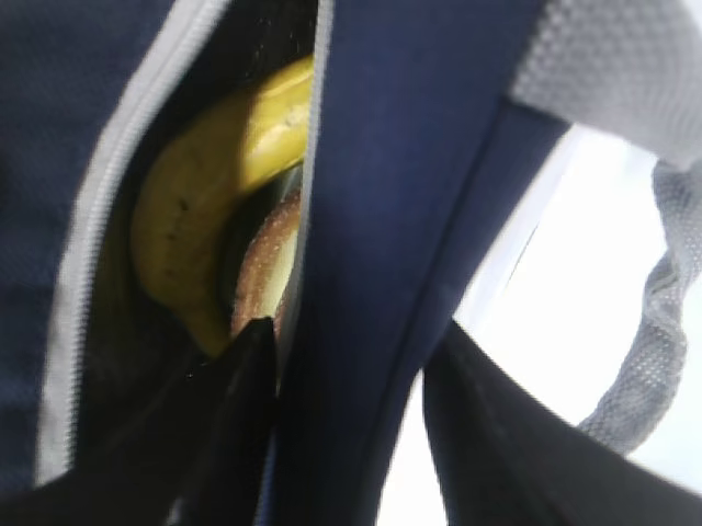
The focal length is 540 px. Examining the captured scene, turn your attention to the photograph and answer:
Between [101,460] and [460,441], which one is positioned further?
[460,441]

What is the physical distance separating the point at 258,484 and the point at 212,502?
1.47 inches

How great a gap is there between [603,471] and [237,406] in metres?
0.05

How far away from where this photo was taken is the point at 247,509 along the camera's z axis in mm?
93

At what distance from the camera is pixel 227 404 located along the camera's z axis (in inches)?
3.27

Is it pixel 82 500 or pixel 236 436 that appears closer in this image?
pixel 82 500

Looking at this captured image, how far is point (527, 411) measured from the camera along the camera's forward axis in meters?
0.08

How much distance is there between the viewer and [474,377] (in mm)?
90

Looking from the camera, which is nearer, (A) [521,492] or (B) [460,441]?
(A) [521,492]

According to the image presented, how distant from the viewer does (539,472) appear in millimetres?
65

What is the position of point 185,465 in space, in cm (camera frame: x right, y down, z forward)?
(-2.1, 2.8, 6.7)

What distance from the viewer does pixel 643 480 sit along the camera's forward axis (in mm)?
64

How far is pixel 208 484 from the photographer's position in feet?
0.22

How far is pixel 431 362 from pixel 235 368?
38mm

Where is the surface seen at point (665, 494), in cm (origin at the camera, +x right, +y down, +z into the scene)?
(3.5, 2.8, 6.0)

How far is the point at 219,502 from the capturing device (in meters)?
0.07

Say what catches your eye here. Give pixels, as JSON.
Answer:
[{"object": "banana", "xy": [210, 209]}]
